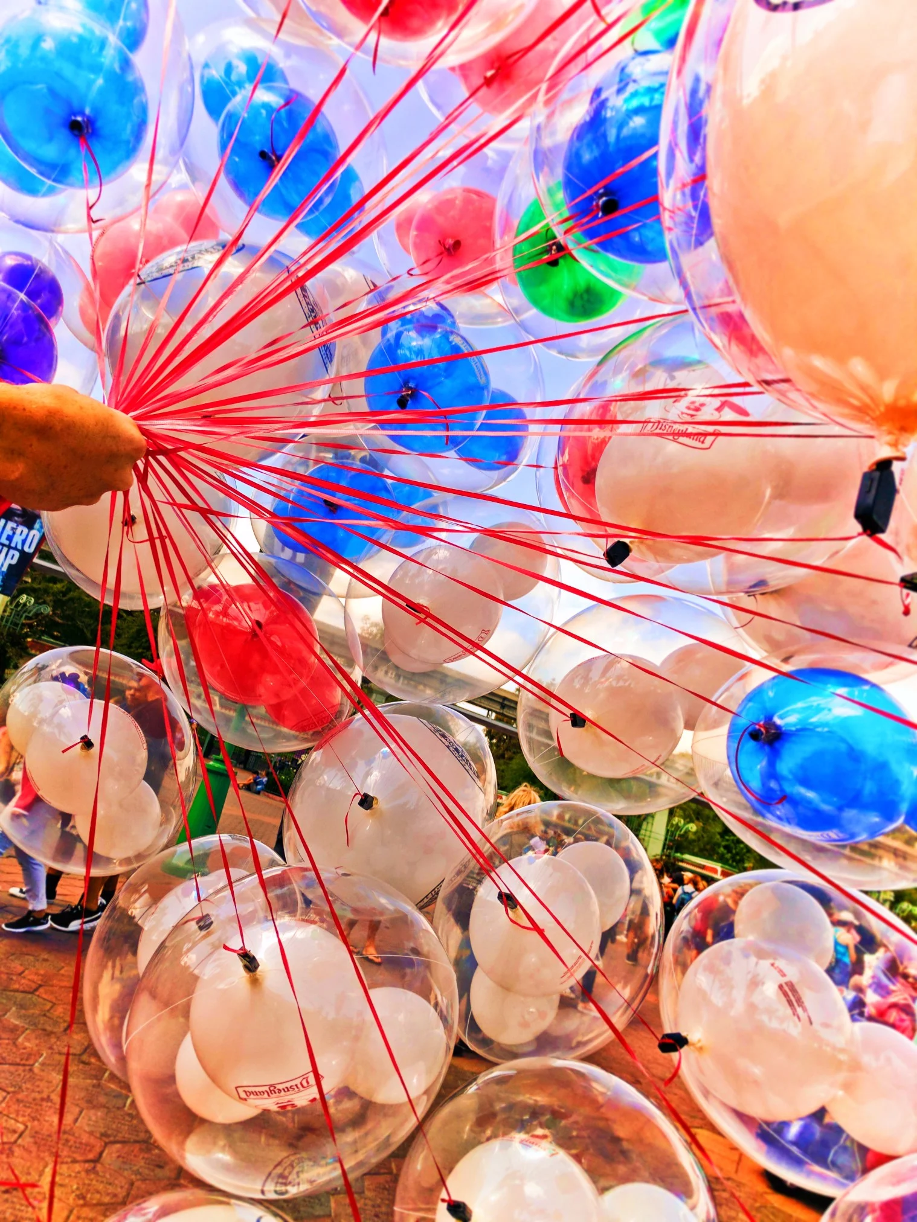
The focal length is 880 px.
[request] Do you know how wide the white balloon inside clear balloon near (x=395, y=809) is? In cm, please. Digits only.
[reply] 33.9
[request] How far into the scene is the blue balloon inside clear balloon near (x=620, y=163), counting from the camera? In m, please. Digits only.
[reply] 1.187
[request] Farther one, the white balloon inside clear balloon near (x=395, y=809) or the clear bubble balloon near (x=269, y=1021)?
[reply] white balloon inside clear balloon
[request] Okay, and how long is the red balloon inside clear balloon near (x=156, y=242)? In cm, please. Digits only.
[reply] 29.1
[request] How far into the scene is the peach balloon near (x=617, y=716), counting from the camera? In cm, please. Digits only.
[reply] 160.7
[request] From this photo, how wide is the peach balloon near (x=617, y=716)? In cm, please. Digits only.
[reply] 24.3
